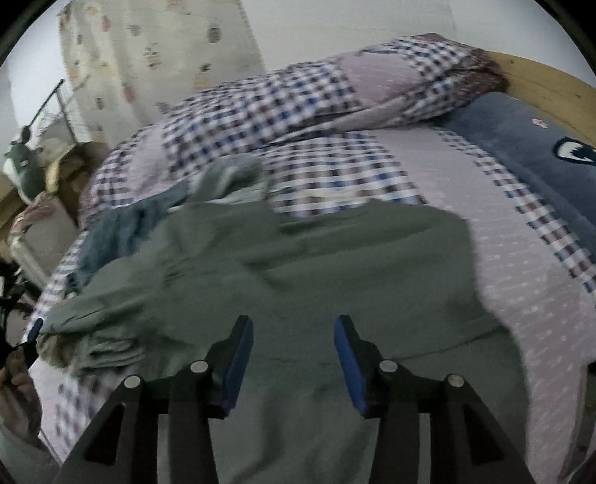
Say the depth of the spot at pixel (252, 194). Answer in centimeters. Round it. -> 46cm
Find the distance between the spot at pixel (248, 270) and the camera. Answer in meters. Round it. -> 0.31m
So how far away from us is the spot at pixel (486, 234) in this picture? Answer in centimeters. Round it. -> 30cm
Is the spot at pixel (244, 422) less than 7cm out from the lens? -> No
